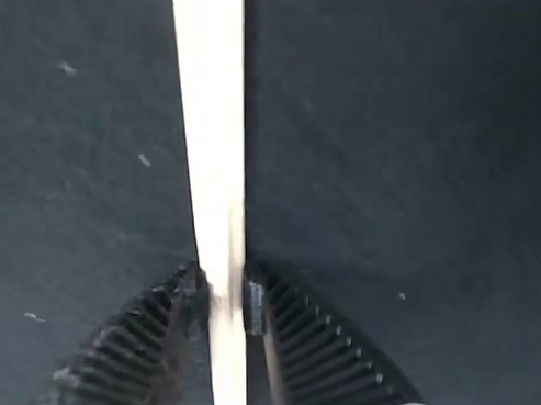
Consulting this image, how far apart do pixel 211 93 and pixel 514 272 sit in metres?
0.088

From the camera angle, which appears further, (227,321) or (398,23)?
(227,321)

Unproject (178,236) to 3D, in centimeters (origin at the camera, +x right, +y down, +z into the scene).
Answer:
(-2.2, 0.8, 11.9)

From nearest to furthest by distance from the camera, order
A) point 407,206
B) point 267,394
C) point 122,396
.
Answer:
point 122,396
point 407,206
point 267,394

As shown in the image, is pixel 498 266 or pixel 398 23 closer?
pixel 398 23

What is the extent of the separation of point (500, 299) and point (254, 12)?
3.74 inches

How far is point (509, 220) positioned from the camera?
121 millimetres

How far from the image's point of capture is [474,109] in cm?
10.9

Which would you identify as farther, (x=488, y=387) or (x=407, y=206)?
(x=488, y=387)

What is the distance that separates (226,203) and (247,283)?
2.0cm

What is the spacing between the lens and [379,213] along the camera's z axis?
0.391 ft

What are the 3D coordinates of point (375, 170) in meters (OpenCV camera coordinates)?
(0.024, -0.007, 0.114)

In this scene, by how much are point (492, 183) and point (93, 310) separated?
0.335 ft

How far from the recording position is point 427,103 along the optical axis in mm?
108

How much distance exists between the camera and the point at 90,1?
9.6cm

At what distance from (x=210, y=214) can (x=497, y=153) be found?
0.066 meters

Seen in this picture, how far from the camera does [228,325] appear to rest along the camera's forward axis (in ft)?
0.415

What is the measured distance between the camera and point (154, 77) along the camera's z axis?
0.103 metres

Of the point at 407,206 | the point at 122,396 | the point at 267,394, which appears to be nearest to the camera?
the point at 122,396

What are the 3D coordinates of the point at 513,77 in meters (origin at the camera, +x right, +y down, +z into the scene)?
(0.051, -0.026, 0.107)

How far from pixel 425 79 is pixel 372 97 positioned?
0.44 inches

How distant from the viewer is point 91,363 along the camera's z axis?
9.1cm

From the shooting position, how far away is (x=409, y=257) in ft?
0.410
